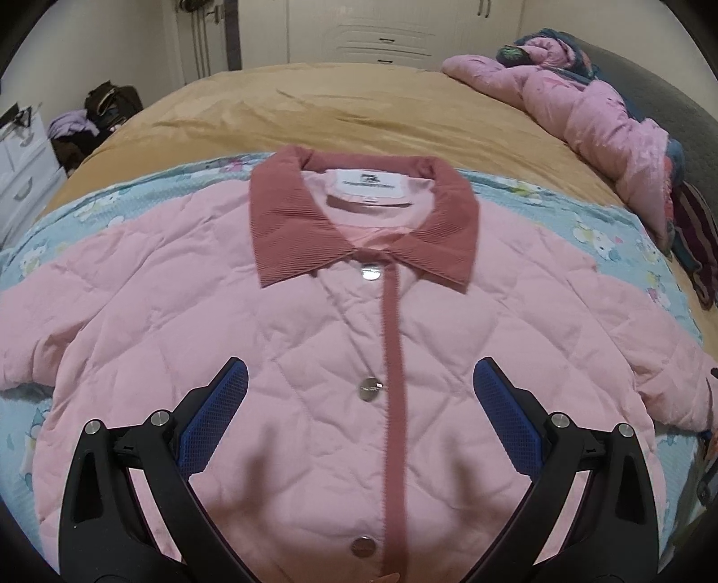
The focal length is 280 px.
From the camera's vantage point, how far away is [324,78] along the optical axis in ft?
2.517

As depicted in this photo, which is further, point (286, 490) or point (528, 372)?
point (528, 372)

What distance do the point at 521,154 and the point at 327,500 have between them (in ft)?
2.112

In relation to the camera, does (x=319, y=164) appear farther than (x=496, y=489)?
Yes

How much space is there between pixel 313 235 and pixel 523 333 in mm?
185

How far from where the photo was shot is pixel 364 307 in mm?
195

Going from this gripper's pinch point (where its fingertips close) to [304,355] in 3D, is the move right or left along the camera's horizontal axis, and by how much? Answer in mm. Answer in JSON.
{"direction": "left", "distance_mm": 35}

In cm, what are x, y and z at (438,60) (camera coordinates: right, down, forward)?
(68.3, -194.2, 171.2)

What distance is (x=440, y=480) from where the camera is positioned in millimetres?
125

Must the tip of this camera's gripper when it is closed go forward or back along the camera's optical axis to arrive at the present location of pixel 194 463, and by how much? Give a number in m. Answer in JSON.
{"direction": "back", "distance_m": 0.073}

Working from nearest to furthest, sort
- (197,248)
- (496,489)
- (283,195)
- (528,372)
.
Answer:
1. (496,489)
2. (528,372)
3. (197,248)
4. (283,195)

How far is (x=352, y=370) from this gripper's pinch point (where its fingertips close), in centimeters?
4.3

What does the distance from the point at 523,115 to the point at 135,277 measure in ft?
3.961

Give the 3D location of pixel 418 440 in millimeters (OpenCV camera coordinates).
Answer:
(36, 92, 143)

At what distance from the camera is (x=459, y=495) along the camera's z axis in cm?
11.8

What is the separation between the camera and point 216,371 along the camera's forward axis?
6.18 inches

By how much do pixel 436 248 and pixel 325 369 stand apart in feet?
0.435

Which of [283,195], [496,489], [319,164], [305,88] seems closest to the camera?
[496,489]

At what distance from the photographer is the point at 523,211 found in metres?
0.319

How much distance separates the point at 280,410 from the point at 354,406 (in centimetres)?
4.5

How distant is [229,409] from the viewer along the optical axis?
3.46 inches

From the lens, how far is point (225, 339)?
6.74 inches

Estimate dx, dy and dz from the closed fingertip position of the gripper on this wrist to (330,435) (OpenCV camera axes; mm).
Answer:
(-16, 52, 12)

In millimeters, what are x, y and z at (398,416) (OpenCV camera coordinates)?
(24, 79, 152)

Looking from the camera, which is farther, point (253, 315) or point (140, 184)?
point (140, 184)

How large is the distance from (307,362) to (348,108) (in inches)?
22.03

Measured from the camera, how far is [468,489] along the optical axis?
0.393 ft
